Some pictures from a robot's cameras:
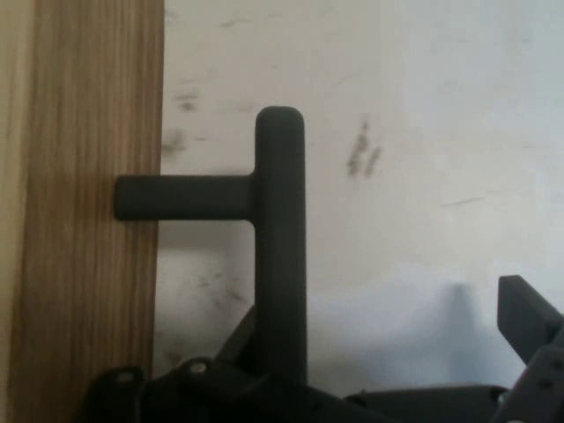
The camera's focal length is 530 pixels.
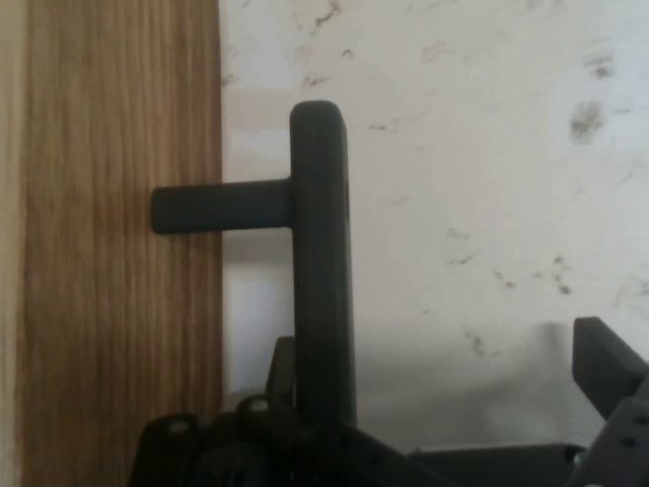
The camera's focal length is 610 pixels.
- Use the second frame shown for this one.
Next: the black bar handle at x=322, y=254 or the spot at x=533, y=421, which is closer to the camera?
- the black bar handle at x=322, y=254
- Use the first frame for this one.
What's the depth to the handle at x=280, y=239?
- around 5.6 inches
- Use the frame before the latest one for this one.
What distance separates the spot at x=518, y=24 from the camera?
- around 9.0 inches
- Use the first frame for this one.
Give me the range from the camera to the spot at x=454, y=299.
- around 8.5 inches
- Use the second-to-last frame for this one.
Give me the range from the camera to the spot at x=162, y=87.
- around 9.1 inches
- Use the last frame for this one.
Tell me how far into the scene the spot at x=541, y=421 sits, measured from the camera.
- around 8.2 inches
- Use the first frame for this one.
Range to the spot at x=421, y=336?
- around 8.5 inches
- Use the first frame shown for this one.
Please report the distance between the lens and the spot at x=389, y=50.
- around 9.1 inches
